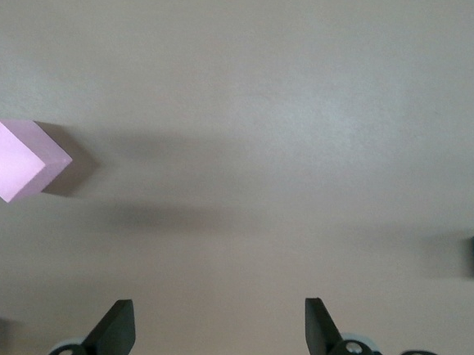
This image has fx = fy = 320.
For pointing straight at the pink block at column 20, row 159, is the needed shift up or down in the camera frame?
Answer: up
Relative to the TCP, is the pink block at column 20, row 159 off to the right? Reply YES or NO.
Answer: NO
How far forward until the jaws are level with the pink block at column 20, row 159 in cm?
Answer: approx. 16.4 centimeters
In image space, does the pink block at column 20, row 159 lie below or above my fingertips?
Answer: above
